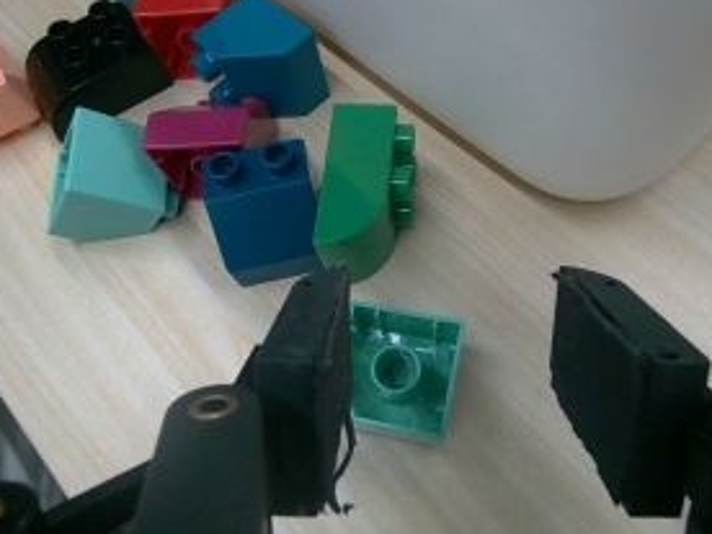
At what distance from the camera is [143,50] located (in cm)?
20.9

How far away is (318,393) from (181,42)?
0.177 meters

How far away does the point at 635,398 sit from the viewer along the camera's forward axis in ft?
0.228

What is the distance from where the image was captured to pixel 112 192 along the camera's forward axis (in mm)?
180

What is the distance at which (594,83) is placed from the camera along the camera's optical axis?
130 mm

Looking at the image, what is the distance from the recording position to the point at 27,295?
0.197 meters

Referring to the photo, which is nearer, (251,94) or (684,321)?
(684,321)

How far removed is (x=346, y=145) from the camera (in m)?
0.165

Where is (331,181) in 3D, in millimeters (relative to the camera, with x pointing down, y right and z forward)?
(-24, -6, 161)

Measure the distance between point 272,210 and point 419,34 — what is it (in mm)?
68

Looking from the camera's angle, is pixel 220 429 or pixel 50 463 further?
pixel 50 463

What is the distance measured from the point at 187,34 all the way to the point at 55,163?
0.227 feet

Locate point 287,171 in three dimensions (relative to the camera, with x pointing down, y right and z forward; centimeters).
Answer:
(-2.8, -1.9, 16.6)

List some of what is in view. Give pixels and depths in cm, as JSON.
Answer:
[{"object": "teal brick", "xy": [406, 372], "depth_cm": 15.4}]

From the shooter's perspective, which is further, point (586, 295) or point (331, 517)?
point (331, 517)

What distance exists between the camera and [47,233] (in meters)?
0.194

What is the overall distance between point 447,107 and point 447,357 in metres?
0.081

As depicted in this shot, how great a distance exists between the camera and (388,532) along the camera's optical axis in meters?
0.151
